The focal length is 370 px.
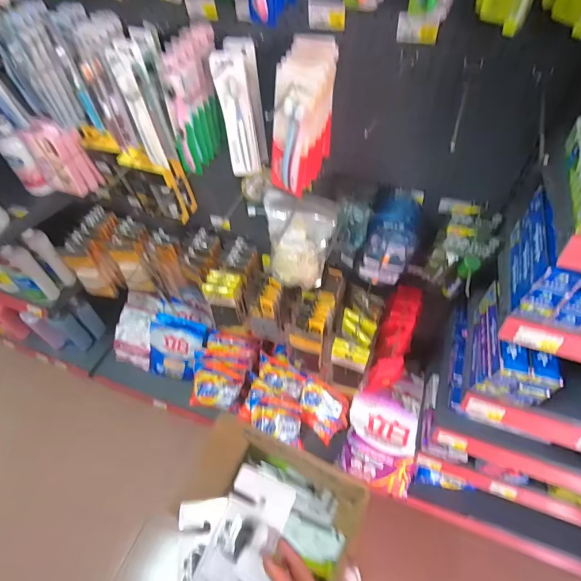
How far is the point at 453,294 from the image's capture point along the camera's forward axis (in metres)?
0.80

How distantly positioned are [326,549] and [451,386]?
1.467 ft

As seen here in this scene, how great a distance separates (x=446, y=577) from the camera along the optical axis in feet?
3.78

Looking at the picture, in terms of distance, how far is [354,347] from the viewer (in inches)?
35.19

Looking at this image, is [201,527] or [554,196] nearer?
[201,527]

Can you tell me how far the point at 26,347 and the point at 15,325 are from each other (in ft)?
0.34

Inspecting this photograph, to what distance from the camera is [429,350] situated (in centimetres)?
121.0

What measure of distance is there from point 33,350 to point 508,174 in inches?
67.67

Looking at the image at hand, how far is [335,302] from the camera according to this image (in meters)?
0.98

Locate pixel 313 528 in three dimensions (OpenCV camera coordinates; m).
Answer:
(0.053, 0.538, 0.839)

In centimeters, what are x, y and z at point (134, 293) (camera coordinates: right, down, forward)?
(-57.8, 1.0, 137.5)

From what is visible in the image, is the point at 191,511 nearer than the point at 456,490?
Yes

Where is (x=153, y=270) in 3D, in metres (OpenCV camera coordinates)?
(-0.413, -0.061, 1.119)

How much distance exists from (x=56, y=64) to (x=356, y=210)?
28.88 inches

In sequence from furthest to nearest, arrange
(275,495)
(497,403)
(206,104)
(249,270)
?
(249,270) → (206,104) → (497,403) → (275,495)

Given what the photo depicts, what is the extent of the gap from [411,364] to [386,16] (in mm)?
977

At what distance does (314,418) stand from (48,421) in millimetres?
1209

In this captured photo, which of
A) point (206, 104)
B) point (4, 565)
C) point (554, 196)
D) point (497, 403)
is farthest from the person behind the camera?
point (4, 565)

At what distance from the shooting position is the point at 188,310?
4.565 feet

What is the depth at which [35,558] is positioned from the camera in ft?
5.13

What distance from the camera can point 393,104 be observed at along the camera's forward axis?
671mm

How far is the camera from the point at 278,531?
369 millimetres

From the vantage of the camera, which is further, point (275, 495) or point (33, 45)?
point (33, 45)
